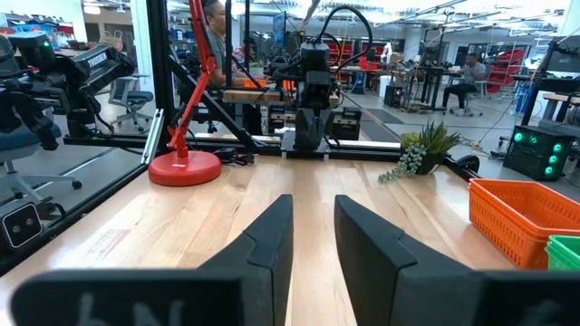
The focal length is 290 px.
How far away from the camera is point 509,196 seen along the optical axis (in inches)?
19.23

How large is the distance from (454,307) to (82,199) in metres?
0.585

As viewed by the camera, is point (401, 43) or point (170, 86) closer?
point (170, 86)

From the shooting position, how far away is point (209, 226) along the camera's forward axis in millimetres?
450

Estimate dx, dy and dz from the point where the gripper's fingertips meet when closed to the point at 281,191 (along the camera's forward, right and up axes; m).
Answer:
(0.480, -0.031, -0.036)

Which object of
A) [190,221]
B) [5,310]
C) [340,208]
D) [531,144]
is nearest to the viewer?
[340,208]

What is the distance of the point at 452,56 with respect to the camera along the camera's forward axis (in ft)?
13.766

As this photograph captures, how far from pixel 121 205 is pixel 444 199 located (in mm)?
608

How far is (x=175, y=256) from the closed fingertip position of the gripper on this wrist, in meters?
0.328

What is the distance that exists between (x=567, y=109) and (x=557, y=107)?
128 mm

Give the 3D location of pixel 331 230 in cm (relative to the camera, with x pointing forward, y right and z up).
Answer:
(46.5, 6.2, -10.5)

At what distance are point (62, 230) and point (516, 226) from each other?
2.030 feet

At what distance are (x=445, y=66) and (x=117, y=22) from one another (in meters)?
4.557

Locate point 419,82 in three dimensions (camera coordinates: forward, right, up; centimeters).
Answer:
(435.5, 189.8, 121.6)

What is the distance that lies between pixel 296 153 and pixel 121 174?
416mm

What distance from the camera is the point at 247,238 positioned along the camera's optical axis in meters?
0.071

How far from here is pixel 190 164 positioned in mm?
613

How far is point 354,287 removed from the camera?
0.086m

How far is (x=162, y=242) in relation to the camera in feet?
1.325

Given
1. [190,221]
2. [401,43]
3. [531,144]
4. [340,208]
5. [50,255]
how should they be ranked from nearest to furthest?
[340,208] → [50,255] → [190,221] → [531,144] → [401,43]

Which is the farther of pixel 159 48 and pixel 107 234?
pixel 159 48

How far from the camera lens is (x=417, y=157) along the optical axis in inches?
27.25

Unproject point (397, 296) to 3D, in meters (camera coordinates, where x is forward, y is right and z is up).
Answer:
(0.061, 0.022, -0.028)

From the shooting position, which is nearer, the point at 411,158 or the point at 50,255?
the point at 50,255

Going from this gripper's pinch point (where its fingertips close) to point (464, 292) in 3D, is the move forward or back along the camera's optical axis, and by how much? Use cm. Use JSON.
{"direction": "back", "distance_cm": 6.7}

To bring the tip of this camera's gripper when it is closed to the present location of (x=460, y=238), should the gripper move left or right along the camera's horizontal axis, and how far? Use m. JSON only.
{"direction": "right", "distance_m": 0.263}

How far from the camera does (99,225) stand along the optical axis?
42.8 cm
